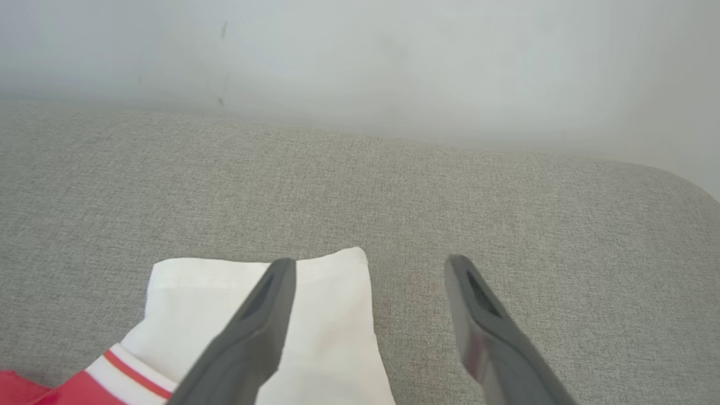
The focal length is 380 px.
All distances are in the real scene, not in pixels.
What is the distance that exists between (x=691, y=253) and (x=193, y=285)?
13.46 inches

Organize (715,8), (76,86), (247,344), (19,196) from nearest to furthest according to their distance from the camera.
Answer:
(247,344), (19,196), (715,8), (76,86)

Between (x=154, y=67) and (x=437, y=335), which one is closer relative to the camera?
(x=437, y=335)

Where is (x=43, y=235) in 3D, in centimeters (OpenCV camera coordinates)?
(-19.7, 2.1, 24.2)

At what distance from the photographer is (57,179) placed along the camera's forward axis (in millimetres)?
274

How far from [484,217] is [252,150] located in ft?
0.60

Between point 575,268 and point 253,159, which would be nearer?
point 575,268

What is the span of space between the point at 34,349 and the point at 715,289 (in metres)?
0.43

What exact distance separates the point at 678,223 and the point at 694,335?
0.334 feet

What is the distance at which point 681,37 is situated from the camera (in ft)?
1.17

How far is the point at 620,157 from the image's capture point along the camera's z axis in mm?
461

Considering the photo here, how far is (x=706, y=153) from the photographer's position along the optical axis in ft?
1.45

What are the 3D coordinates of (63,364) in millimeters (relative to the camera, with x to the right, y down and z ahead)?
(-154, 84, 190)

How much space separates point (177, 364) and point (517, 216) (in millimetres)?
232

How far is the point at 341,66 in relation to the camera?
1.407 ft

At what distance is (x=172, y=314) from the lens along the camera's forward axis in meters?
0.20

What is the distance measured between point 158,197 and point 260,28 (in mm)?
225

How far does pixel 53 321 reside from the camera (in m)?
0.20

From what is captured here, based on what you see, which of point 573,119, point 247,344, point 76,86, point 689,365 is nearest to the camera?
point 247,344

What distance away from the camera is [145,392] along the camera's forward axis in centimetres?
16.8

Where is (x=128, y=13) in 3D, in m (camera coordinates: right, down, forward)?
(-0.232, -0.188, 0.415)

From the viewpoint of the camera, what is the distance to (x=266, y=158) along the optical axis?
30.0cm

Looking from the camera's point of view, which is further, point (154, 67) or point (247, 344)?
point (154, 67)
